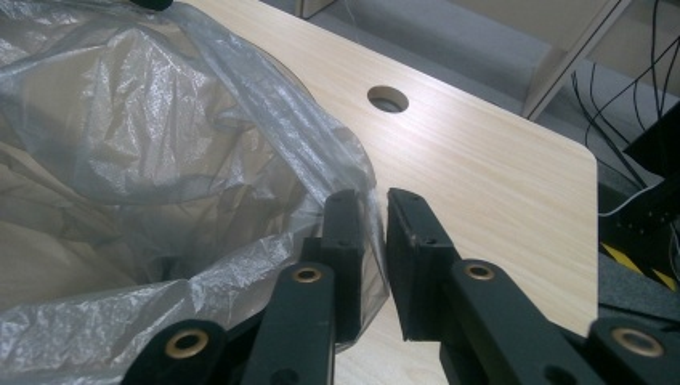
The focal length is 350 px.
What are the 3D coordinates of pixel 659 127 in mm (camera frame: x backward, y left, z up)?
(-1167, -1085, 224)

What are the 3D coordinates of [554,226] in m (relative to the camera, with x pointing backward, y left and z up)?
(-0.334, -0.208, -0.032)

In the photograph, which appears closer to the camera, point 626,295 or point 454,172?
point 454,172

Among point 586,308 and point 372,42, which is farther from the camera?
point 372,42

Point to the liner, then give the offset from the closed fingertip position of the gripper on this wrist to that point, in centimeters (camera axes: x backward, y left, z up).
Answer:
[162, 145], offset (-3.2, 8.2, 2.9)

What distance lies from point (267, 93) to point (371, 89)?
0.985ft

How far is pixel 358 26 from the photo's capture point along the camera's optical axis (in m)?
1.843

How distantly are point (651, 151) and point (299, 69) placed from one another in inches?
54.55

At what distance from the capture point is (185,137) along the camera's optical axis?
14.7 centimetres

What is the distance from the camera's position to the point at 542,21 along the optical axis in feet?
4.355

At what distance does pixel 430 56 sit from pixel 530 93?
515mm

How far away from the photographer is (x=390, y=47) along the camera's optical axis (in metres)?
1.775

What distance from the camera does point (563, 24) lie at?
4.271 feet

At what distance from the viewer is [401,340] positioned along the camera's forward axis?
24.2cm

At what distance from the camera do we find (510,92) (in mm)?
1718

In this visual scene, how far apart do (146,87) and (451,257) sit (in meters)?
0.132

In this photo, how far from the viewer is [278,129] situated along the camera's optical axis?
0.425 ft

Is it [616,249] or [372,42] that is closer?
[616,249]
